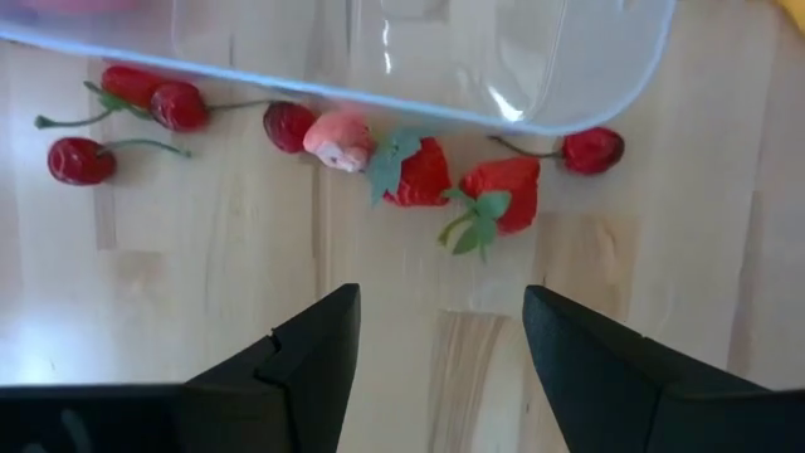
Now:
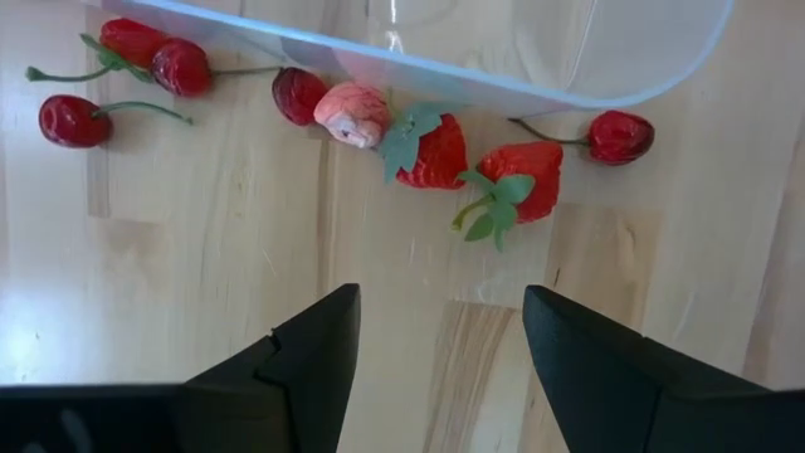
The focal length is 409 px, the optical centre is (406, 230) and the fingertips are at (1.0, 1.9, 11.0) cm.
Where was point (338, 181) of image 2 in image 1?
[330, 204]
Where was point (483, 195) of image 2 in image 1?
[467, 211]
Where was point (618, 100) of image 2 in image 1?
[576, 125]
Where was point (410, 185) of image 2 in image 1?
[397, 205]
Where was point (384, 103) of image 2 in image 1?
[368, 130]
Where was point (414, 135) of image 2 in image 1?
[397, 158]
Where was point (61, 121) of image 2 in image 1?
[68, 161]
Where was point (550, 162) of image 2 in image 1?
[526, 177]
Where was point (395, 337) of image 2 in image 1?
[393, 349]
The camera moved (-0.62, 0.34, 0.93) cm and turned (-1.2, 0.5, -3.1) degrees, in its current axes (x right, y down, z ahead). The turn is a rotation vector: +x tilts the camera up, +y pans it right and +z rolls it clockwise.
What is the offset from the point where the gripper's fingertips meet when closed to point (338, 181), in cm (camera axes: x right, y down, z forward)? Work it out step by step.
Match in image 1: (330, 204)
Lens distortion: small
With the camera's turn undone = (330, 204) rotated by (1.2, -0.5, 3.1) degrees = (328, 191)
Parallax in x = 328 - 338 = -10 px
Pixels from centre = 328 - 406 = -78 px
Depth = (focal length * move right - pixels from centre * move ahead) / parallax = (409 * (-0.62) - (-78) * 0.93) / (-10) = (-253.58 - (-72.54)) / (-10) = -181.04 / (-10) = 18.1 cm
Right of the camera = (x - centre x) * depth / focal length = (338 - 406) * 18.1 / 409 = -3.0 cm
Down from the camera = (y - centre y) * depth / focal length = (181 - 230) * 18.1 / 409 = -2.2 cm
Offset = (right, down, depth) - fingertips = (-3.0, -2.2, 18.1) - (1.0, 1.9, 11.0) = (-4.0, -4.1, 7.1) cm
If I closed now, would that point be between the fingertips? no
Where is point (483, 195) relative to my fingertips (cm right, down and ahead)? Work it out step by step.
Match in image 1: (467, 211)
Lens distortion: small
With the camera's turn undone = (467, 211) rotated by (1.2, -0.5, 3.1) degrees = (465, 206)
Parallax in x = 465 - 483 = -18 px
Pixels from centre = 465 - 406 = 59 px
Depth = (focal length * move right - pixels from centre * move ahead) / parallax = (409 * (-0.62) - 59 * 0.93) / (-18) = (-253.58 - 54.87) / (-18) = -308.45 / (-18) = 17.1 cm
Right of the camera = (x - centre x) * depth / focal length = (483 - 406) * 17.1 / 409 = 3.2 cm
Down from the camera = (y - centre y) * depth / focal length = (195 - 230) * 17.1 / 409 = -1.5 cm
Offset = (right, down, depth) - fingertips = (3.2, -1.5, 17.1) - (1.0, 1.9, 11.0) = (2.2, -3.4, 6.1) cm
If I closed now, would that point be between the fingertips? no
